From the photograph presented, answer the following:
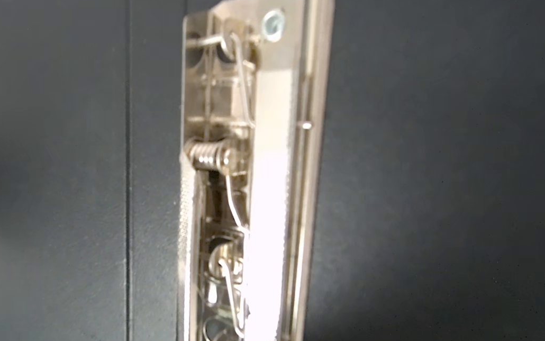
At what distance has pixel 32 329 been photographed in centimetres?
12.3

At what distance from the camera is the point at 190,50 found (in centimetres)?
9.1

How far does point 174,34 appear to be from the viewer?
0.093 metres

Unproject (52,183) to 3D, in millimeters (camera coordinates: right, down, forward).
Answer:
(-77, 4, 112)

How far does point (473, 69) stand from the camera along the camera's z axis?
75mm

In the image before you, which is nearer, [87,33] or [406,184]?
[406,184]

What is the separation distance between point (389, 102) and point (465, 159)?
0.016m

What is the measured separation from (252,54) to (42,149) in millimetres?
82

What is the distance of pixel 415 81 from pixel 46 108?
107mm

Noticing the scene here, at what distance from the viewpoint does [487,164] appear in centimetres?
7.5

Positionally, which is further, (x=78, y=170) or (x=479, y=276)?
(x=78, y=170)

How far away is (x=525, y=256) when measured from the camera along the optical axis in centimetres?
7.4

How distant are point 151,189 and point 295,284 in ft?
0.153

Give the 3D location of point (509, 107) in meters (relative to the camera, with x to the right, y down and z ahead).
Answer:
(0.038, -0.009, 0.074)

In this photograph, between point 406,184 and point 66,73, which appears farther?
point 66,73

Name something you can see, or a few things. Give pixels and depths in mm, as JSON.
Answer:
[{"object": "metal clip", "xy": [255, 199], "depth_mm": 88}]

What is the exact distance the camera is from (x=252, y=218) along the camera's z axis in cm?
8.8

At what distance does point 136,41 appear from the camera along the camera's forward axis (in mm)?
97
